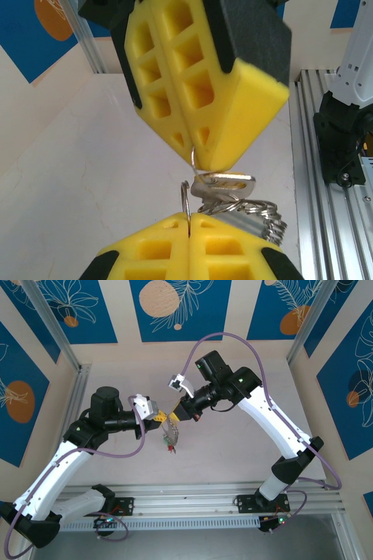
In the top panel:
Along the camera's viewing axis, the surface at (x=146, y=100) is 8.9 centimetres out.
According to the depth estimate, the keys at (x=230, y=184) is 9.2 centimetres from the camera.
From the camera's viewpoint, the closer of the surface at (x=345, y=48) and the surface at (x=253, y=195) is the surface at (x=253, y=195).
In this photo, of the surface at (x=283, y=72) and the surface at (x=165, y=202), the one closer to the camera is the surface at (x=283, y=72).
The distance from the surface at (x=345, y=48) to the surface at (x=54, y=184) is 85.4 centimetres.
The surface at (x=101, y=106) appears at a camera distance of 73.5 centimetres.
